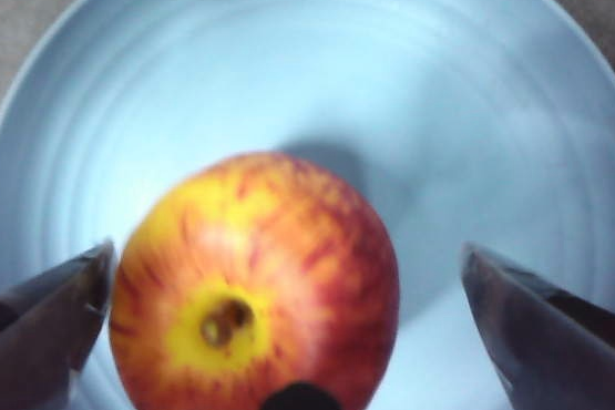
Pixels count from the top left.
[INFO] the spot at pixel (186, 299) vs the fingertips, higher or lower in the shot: Lower
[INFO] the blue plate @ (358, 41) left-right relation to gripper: Right
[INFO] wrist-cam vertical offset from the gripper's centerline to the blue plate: Up: 5.0 cm
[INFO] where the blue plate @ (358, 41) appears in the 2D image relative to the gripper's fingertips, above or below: Above
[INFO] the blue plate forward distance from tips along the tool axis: 4.5 cm
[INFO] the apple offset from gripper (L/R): Left: 0.7 cm
